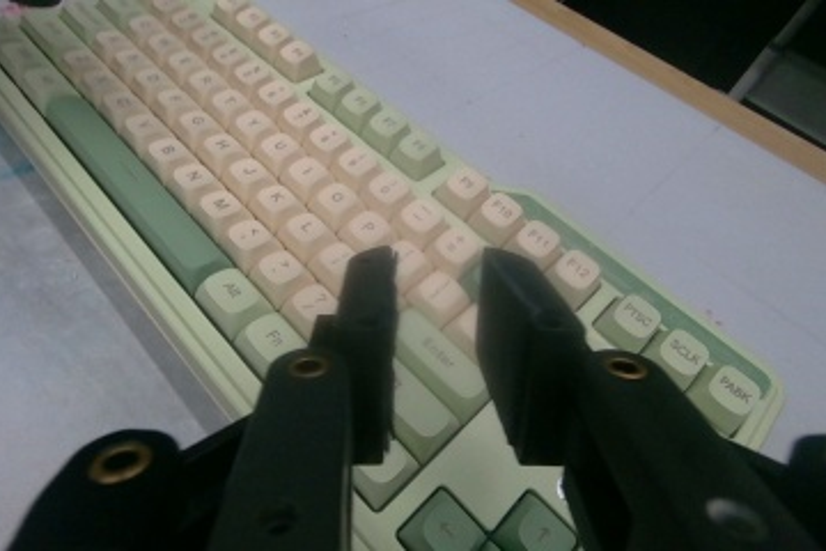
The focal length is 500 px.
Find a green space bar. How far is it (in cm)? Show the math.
Location: (182, 246)
Edge pixels: (118, 203), (151, 174)
Apparent size = √((151 - 118)² + (203 - 174)²) = 44 px
Physical size ≈ 1.6 cm
Distance from the camera = focal length · physical size / apparent size = 500 · 1.6 / 44 = 18.2 cm
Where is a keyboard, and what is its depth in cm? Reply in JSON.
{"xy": [232, 166], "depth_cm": 20.1}
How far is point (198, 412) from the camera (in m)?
0.17
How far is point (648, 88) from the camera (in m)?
0.37
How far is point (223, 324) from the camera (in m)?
0.17
